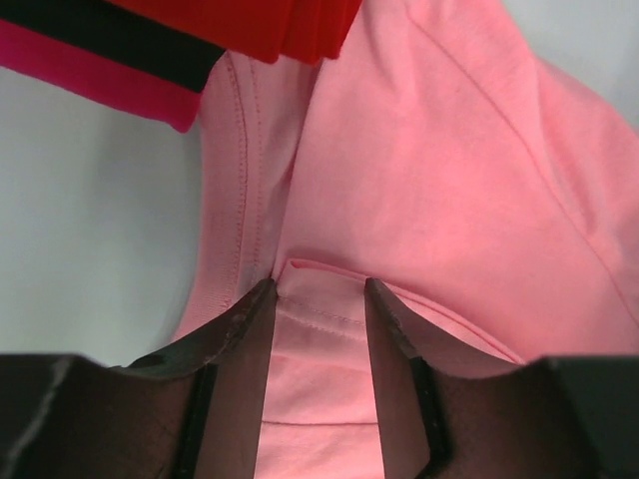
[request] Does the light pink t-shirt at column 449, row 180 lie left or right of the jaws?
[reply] Right
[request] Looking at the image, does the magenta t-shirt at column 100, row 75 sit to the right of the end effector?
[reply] No
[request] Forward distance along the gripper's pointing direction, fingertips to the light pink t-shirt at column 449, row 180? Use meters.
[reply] ~0.036 m
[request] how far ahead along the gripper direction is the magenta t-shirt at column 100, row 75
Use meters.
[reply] ~0.015 m
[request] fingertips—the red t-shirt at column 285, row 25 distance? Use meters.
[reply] ~0.096 m
